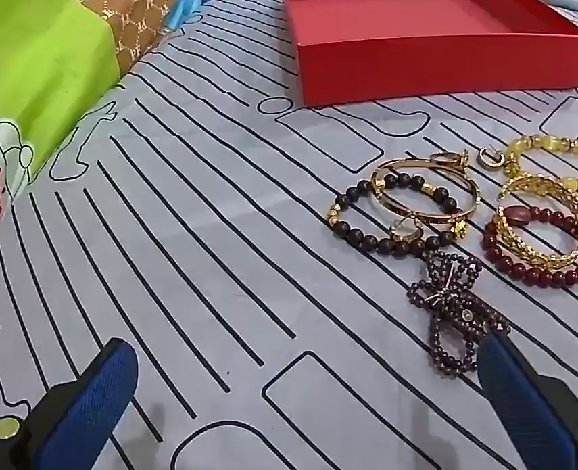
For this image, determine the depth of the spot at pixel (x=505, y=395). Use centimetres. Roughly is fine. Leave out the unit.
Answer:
9
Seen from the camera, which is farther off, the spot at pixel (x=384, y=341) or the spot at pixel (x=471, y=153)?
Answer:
spot at pixel (x=471, y=153)
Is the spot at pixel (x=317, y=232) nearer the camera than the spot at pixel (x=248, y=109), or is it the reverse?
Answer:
spot at pixel (x=317, y=232)
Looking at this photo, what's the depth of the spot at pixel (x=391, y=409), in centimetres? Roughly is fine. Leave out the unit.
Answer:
15
